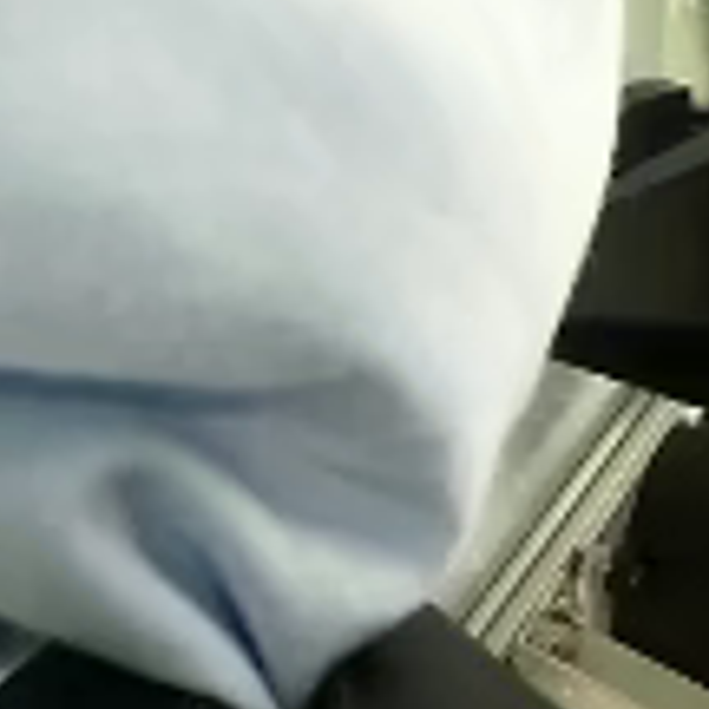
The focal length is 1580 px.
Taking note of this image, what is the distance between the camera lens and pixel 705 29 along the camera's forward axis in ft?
1.84

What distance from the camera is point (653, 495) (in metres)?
0.53

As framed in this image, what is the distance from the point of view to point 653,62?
518 mm

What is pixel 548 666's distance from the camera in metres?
0.46

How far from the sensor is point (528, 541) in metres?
0.49

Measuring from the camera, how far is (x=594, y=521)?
51.1 cm

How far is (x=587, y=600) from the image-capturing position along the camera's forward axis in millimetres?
499

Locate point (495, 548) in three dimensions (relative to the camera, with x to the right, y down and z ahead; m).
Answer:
(0.042, 0.057, 0.470)

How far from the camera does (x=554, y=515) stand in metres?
0.50

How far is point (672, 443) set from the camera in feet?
1.81
